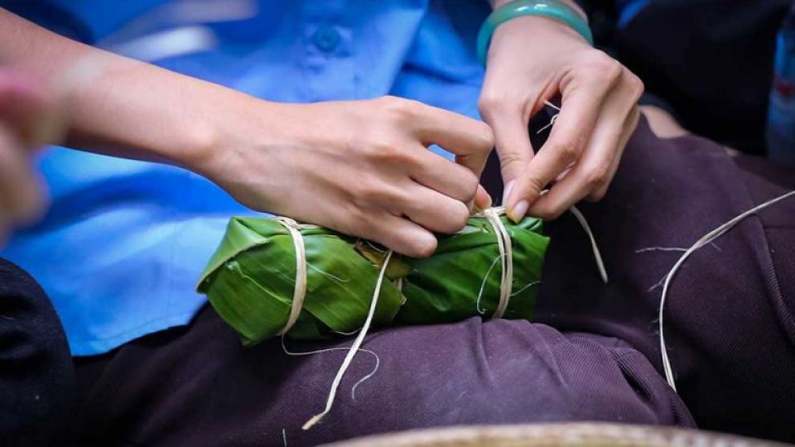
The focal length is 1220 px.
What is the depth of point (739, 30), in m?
0.74
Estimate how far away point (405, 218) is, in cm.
55.8
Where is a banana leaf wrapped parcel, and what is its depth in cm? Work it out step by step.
Position in the image: (357, 270)
Opposite edges: (198, 287), (541, 270)
Size in the image = √((541 - 198)² + (287 - 270)²) = 343 px
True size ≈ 15.5 cm
Distance = focal length · true size / size in the image = 1220 · 15.5 / 343 = 55.1 cm
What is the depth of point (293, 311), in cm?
53.6
